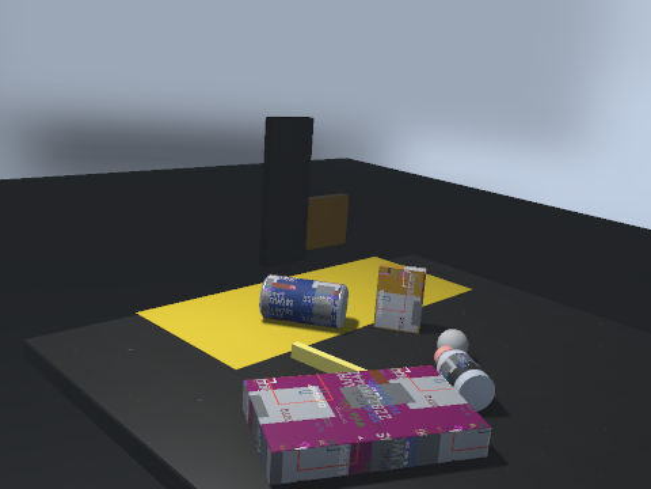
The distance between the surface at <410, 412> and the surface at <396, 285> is 0.314m.
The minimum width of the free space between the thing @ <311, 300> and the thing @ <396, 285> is 0.044m.
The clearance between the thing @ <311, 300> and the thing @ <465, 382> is 0.164m.
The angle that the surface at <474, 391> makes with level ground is 90°.
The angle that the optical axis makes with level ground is 16°.
